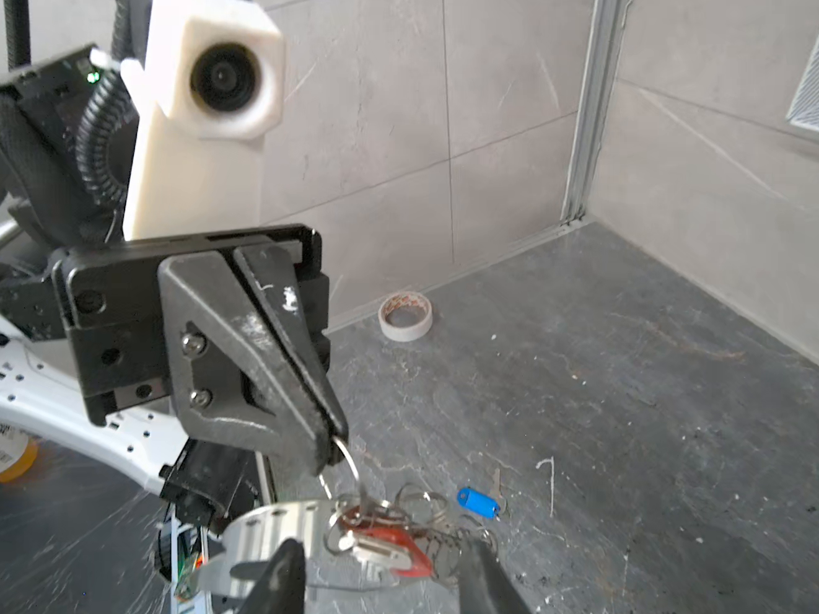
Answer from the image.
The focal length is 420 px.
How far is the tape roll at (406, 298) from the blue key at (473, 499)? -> 13.4in
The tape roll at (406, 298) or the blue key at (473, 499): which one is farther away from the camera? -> The tape roll
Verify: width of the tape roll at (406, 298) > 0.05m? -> Yes
